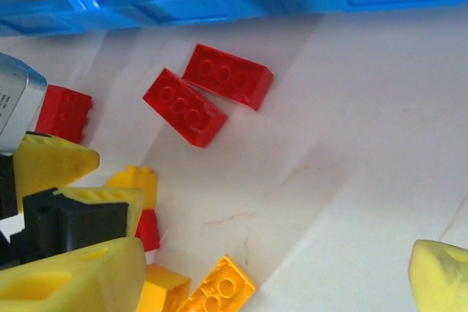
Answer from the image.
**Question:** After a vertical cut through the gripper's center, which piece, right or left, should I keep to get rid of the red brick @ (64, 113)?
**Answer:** right

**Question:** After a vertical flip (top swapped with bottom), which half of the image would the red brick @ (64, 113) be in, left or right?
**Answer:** left

